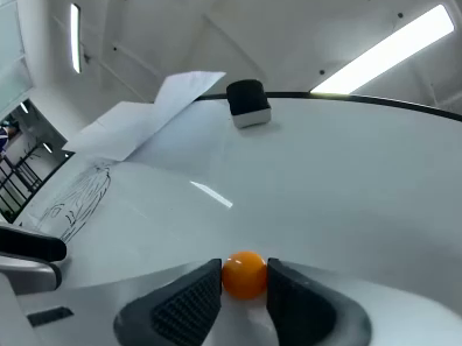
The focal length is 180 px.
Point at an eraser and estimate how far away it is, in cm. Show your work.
Position in the image: (249, 100)
Edges: (229, 107), (267, 98)
Apparent span = sqrt((267 - 229)**2 + (107 - 98)**2) = 39 px
Physical span ~ 5.3 cm
Depth = focal length * physical span / apparent span = 180 * 5.3 / 39 = 24.5 cm
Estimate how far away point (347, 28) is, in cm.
136.3
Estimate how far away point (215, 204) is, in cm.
15.4
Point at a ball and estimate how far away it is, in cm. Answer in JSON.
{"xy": [246, 276], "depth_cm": 10.4}
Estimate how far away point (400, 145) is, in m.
0.163
